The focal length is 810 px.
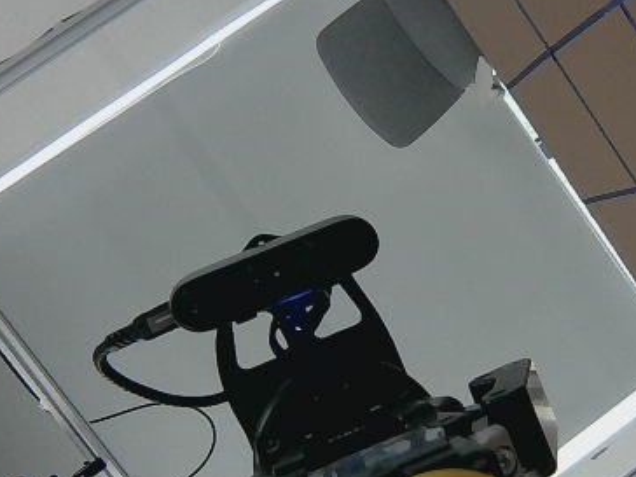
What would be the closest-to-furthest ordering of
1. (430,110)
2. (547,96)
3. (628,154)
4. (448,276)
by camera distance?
1. (628,154)
2. (547,96)
3. (430,110)
4. (448,276)

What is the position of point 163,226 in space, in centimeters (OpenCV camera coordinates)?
(-47.7, -3.6, 259.3)

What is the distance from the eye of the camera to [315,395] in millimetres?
310

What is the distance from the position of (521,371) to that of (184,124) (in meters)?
2.40

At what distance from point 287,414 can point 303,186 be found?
2.30 metres

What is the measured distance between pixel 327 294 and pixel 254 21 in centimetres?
237.4

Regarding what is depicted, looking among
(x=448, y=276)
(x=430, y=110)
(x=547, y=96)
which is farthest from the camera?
(x=448, y=276)

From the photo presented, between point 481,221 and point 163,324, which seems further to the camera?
point 481,221

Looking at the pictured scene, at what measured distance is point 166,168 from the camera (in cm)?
259.5

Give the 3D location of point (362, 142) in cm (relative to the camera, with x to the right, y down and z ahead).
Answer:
(14.2, -30.4, 259.7)

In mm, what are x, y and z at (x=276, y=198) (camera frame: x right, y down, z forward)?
(-127, -125, 2596)

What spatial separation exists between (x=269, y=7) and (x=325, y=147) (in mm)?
461

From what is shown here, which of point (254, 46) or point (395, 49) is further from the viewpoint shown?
point (254, 46)

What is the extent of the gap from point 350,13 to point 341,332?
2.18m

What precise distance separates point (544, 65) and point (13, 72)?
2.764ft

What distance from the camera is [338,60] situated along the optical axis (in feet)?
7.83

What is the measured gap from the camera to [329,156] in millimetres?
2597

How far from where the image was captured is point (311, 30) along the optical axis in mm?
2600

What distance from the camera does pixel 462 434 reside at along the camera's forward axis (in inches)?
10.19

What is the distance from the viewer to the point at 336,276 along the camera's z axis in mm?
337

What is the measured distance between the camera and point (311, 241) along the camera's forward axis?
33.6 cm

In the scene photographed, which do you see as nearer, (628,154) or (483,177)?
(628,154)

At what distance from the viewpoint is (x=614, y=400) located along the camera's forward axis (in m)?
2.59
